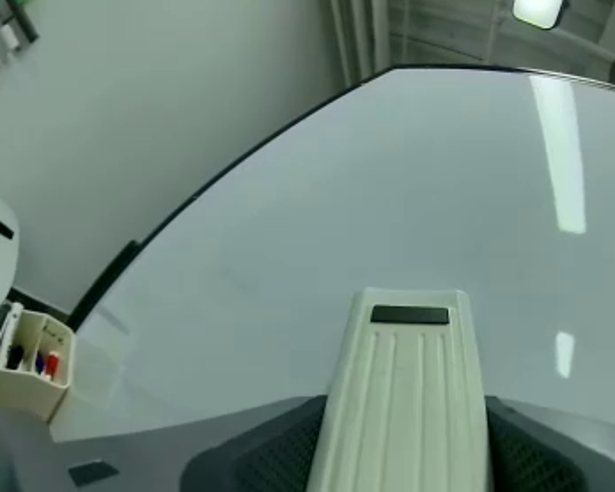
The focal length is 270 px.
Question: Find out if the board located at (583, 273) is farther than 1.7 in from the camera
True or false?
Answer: True

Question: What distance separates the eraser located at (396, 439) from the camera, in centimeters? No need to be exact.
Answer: 7

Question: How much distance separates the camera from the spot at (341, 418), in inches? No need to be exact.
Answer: 3

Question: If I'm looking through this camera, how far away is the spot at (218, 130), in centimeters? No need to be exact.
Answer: 176

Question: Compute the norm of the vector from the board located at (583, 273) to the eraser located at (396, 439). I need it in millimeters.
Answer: 134

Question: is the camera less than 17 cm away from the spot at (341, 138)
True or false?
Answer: False

